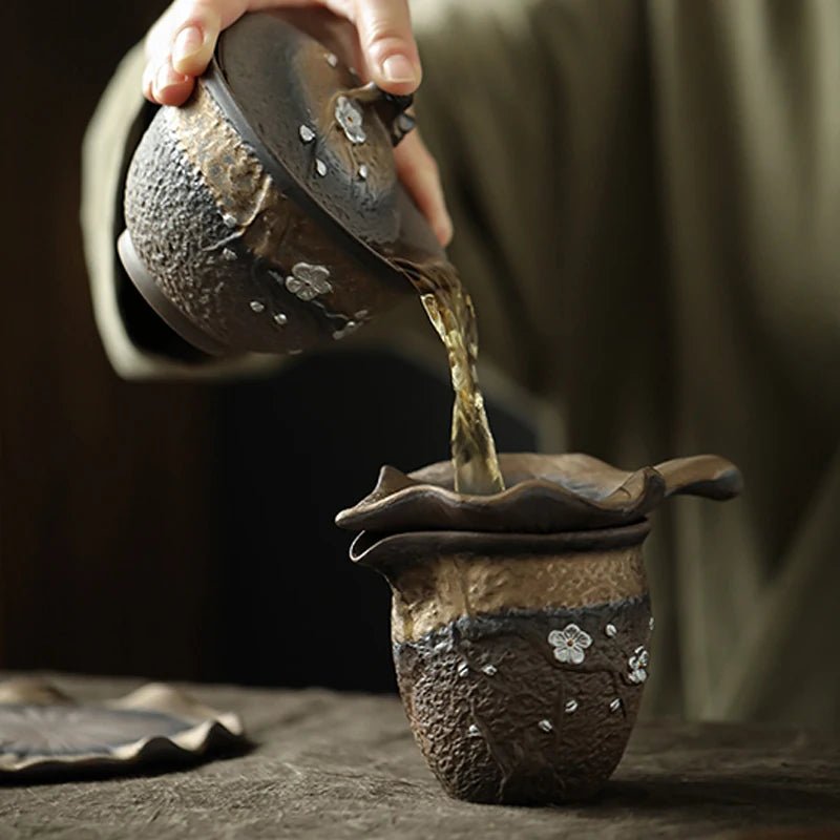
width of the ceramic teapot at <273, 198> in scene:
9.5cm
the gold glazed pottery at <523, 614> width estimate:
8.7cm
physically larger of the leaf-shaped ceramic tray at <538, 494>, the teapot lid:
the leaf-shaped ceramic tray
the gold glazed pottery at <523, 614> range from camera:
66.7cm
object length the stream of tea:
6.9cm
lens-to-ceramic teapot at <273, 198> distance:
67.2cm
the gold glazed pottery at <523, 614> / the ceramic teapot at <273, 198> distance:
13.8cm
